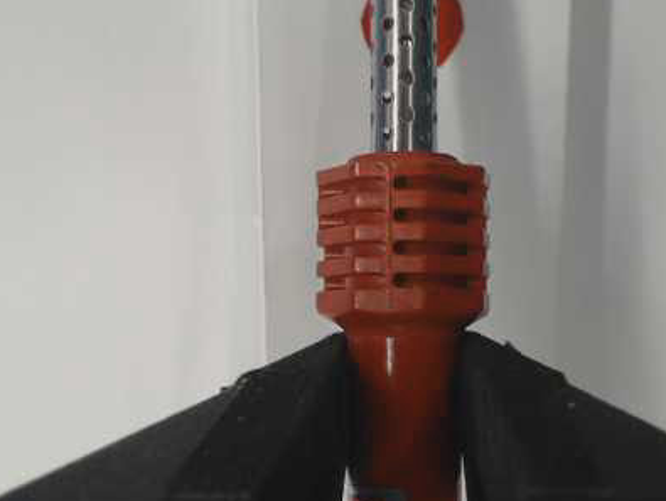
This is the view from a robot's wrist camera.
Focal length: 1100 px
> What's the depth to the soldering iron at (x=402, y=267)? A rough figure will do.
149 mm.
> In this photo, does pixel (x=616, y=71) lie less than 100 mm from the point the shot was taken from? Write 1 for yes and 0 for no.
0
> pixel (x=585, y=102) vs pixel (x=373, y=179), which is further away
Pixel (x=585, y=102).
